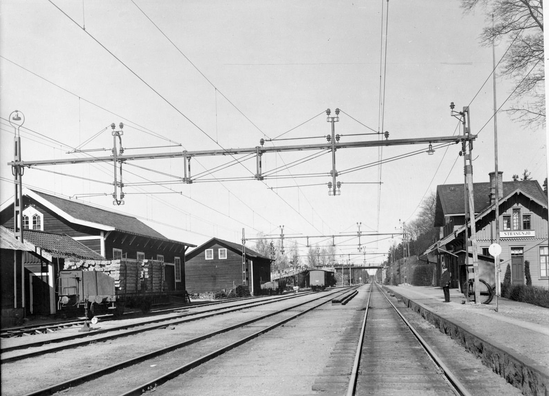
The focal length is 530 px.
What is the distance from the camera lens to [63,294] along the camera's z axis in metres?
21.6

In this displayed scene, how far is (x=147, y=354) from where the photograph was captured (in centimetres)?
1111

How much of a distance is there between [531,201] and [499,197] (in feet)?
13.7

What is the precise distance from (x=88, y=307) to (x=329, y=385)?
18.4 metres

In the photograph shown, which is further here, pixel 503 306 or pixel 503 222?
pixel 503 222

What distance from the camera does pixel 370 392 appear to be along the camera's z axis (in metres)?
7.67

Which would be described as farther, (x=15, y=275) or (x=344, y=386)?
(x=15, y=275)

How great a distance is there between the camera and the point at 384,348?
12.5 m

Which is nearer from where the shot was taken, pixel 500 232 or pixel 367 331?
pixel 367 331

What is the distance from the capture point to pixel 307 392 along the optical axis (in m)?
7.72

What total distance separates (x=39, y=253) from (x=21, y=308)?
2422mm

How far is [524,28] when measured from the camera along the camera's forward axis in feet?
58.7

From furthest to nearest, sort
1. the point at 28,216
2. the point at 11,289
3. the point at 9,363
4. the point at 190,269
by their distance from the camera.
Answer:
the point at 190,269
the point at 28,216
the point at 11,289
the point at 9,363

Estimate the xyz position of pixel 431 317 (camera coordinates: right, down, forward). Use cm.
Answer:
(562, 426, 1895)

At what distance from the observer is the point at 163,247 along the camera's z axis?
1540 inches

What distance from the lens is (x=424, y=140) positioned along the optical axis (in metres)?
17.7

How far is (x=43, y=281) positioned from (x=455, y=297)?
2252 centimetres

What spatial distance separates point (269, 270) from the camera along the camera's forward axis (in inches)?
2771

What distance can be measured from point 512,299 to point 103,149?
20.5 metres

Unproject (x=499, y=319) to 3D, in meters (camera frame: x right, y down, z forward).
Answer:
(6.88, 3.71, 16.17)

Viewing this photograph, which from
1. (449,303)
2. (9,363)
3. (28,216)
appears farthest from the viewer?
(28,216)

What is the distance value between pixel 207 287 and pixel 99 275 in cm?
3476

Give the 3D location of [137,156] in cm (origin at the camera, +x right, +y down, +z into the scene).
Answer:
(-468, -141, 1808)
